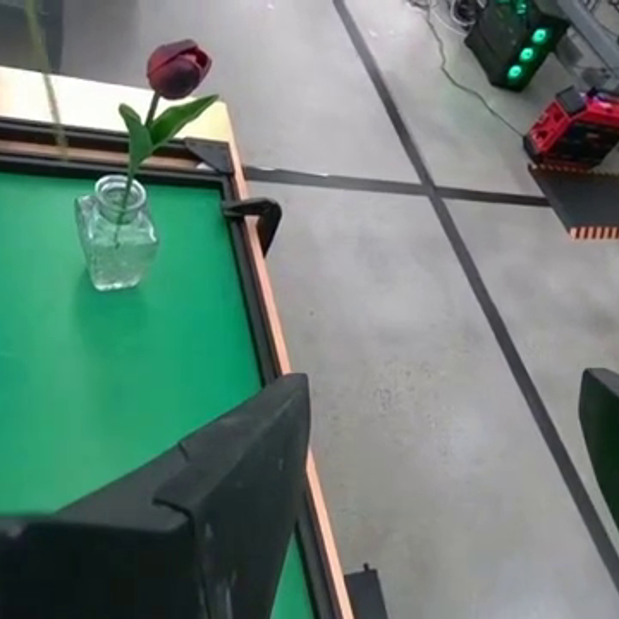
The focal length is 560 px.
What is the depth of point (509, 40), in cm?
320.7
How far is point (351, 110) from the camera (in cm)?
257.6
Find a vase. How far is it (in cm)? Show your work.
Location: (119, 239)
Opposite edges: (82, 241), (151, 222)
Span in the image = √((151 - 82)² + (241 - 222)²) = 72 px
Actual span ≈ 6.6 cm
Distance = focal length × actual span / span in the image = 560 × 6.6 / 72 = 51.3 cm
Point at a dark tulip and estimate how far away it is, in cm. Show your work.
Location: (181, 62)
Opposite edges: (154, 90), (198, 46)
Span in the image = √((198 - 154)² + (90 - 46)²) = 62 px
Actual span ≈ 4.4 cm
Distance = focal length × actual span / span in the image = 560 × 4.4 / 62 = 39.7 cm
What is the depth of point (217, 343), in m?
0.63
